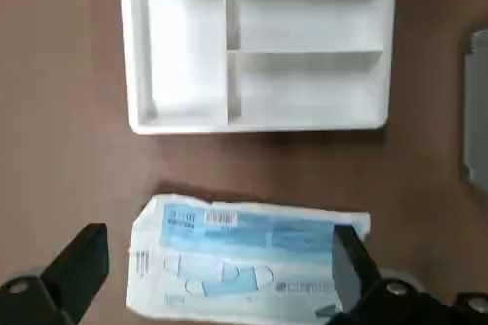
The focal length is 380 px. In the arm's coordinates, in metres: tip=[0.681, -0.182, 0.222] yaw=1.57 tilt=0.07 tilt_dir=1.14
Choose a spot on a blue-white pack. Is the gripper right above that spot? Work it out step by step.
Blue-white pack: pixel (246, 261)
Where the gripper would land: (222, 127)
Gap right in the image ~ 0.022 m
Gap up in the image ~ -0.145 m
Image right, in the arm's axes = (cos(yaw), sin(yaw)) = (cos(1.57), sin(1.57)) = (0.001, 1.000)
Image up, in the arm's axes = (-sin(yaw), cos(yaw)) = (-1.000, 0.001)
Move = gap right * image right + gap up * image up = 0.022 * (0.001, 1.000) + (-0.145) * (-1.000, 0.001) = (0.145, 0.022) m
Goal = tip + move = (0.681, -0.182) + (0.145, 0.022) = (0.826, -0.160) m
Distance to move = sqrt(0.145**2 + 0.022**2) = 0.147 m
Lined up (within 0.02 m)? 0.147 >= 0.02, so no
